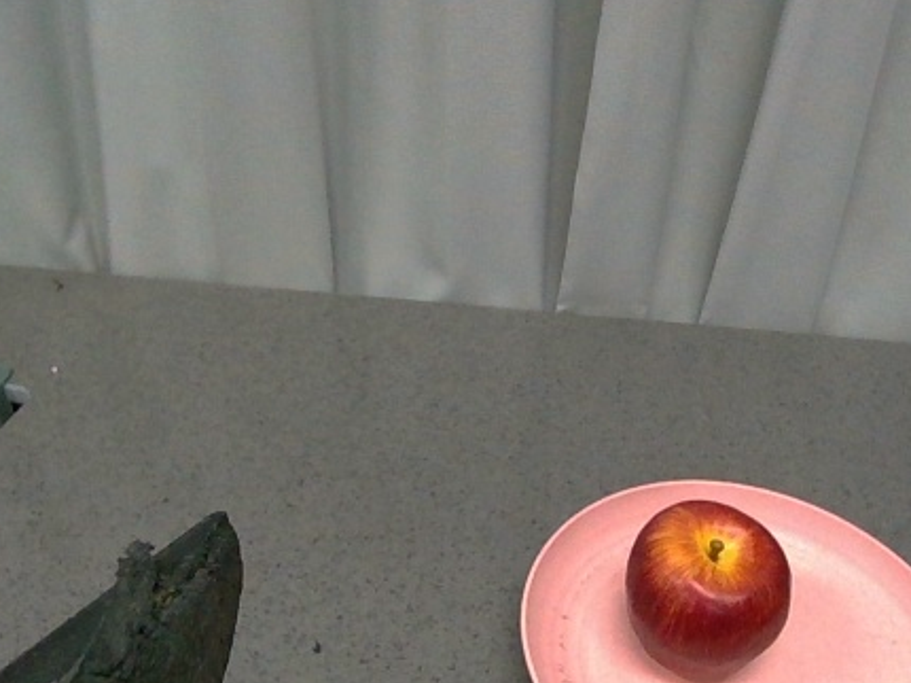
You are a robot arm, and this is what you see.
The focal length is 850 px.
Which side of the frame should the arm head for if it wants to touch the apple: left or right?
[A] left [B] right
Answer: B
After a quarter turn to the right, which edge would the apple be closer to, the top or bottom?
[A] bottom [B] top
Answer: A
